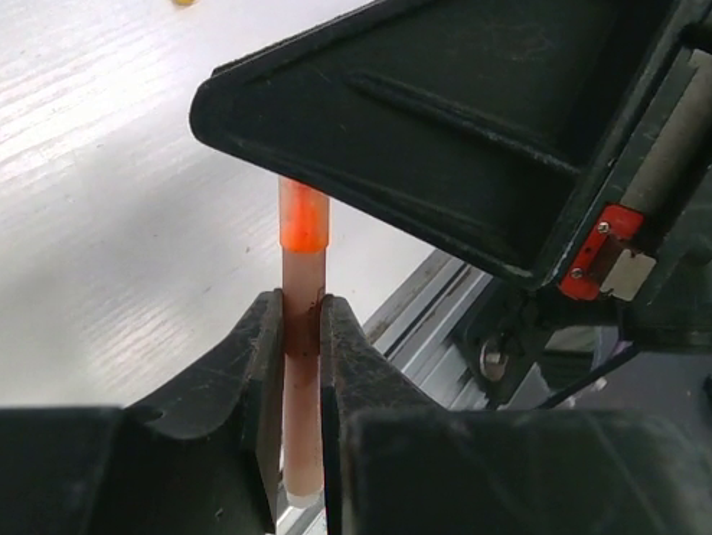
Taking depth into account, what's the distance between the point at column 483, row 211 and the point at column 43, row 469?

~97 mm

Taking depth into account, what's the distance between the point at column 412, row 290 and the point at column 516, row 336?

~98 mm

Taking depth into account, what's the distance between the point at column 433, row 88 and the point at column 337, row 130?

~20 mm

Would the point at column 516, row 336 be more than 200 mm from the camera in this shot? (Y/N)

Y

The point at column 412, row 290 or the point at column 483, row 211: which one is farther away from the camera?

The point at column 412, row 290

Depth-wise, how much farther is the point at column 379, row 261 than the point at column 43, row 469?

~308 mm

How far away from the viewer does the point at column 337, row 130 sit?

~113 mm

